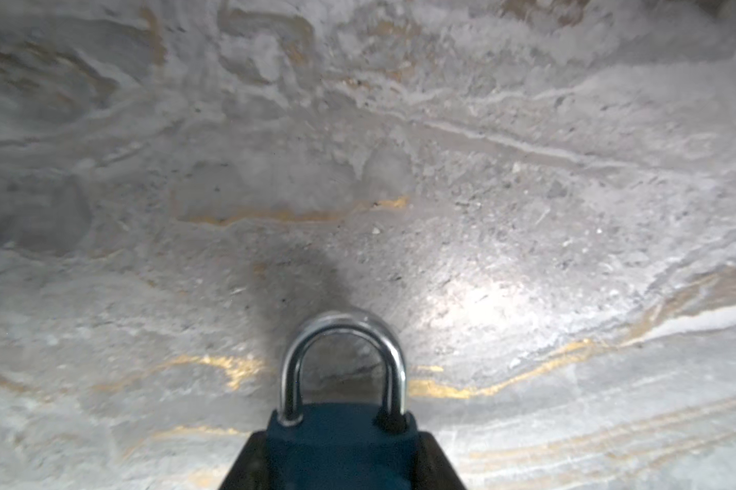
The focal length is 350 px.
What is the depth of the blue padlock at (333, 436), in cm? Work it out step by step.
True size ≈ 3.6 cm
Opposite edges: (266, 436), (417, 436)
Size in the image = 417 - 266 = 151 px
Depth = focal length × true size / size in the image = 350 × 3.6 / 151 = 8.3 cm
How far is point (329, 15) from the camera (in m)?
0.092
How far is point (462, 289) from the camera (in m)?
0.108
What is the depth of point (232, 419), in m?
0.116
